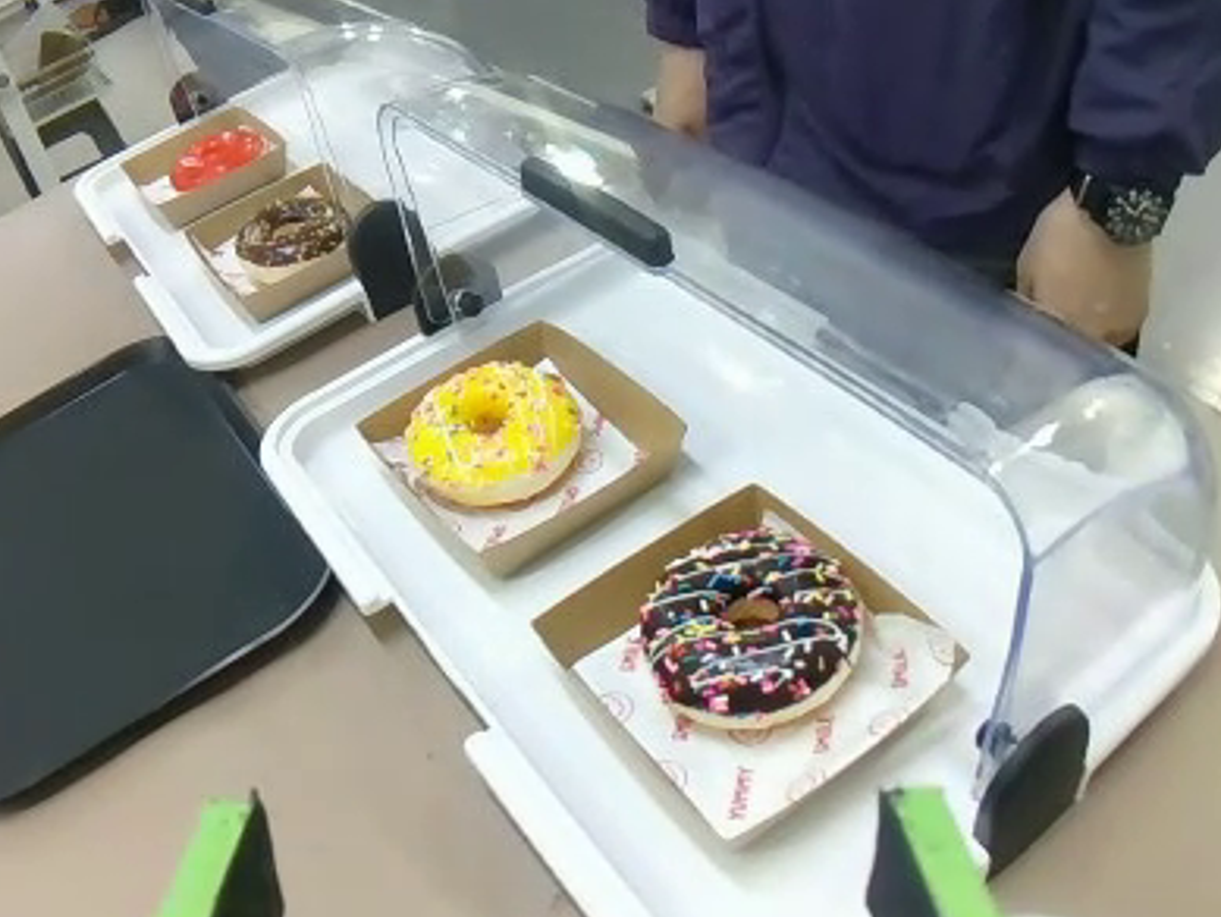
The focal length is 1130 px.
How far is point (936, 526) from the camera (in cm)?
51.8
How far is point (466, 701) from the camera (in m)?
0.511
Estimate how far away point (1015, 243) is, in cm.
71.0
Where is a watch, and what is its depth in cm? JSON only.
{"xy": [1131, 208], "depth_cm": 60.3}
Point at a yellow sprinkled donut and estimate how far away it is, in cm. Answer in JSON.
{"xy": [497, 434], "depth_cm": 58.9}
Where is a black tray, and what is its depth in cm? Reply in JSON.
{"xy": [98, 551], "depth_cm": 64.9}
